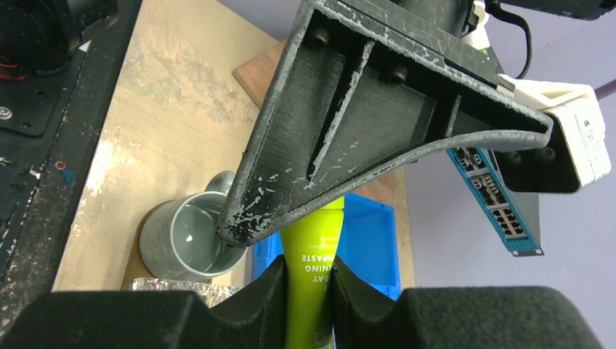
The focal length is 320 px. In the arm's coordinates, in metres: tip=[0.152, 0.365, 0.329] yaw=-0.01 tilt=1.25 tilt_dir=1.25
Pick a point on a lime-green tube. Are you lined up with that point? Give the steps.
Lime-green tube: at (311, 236)
Going straight down, the gripper lands at: (121, 287)
Error right in the image ~ -0.018 m (measured parallel to the ground, though from here the point appears right of the landing spot)
Error up in the image ~ 0.004 m
Image right, in the arm's axes = (cos(yaw), sin(yaw)) = (cos(-0.01), sin(-0.01)) = (1.000, -0.010)
Image up, in the arm's axes = (-sin(yaw), cos(yaw)) = (0.010, 1.000)
Move = error right * image right + error up * image up = -0.018 * (1.000, -0.010) + 0.004 * (0.010, 1.000) = (-0.018, 0.004) m
Goal = tip + move = (0.152, 0.365) + (-0.018, 0.004) = (0.134, 0.369) m
Distance to move = sqrt((-0.018)**2 + 0.004**2) = 0.018 m
Lined up (within 0.02 m)? 0.018 < 0.02, so yes
